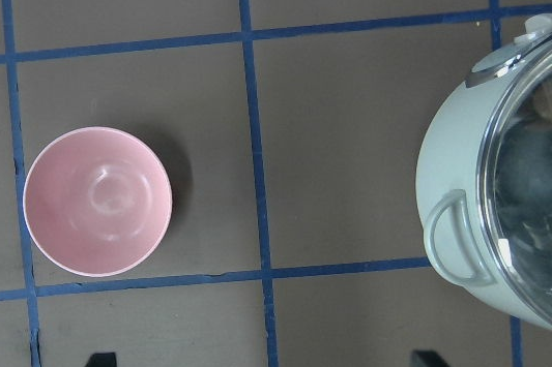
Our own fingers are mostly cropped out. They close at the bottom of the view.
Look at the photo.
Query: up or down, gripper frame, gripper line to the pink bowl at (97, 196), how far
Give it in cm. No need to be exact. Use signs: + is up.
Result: 2
